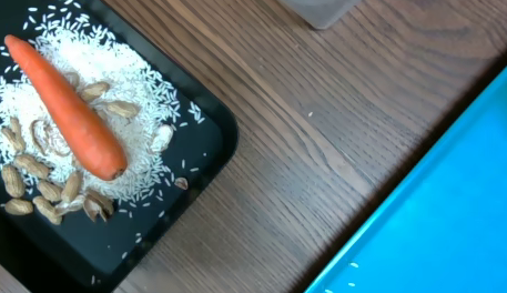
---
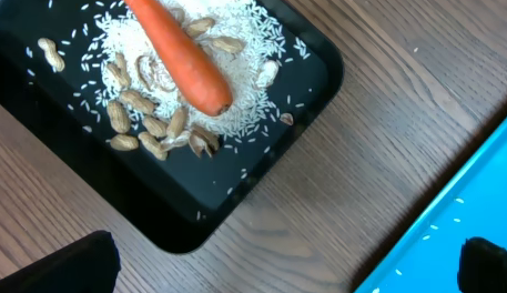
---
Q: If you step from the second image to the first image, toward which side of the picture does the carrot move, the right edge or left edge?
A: left edge
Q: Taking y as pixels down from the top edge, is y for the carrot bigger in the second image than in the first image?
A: no
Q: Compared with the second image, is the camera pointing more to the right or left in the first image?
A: right
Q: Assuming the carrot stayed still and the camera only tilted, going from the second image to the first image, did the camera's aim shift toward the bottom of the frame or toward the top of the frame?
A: toward the top of the frame
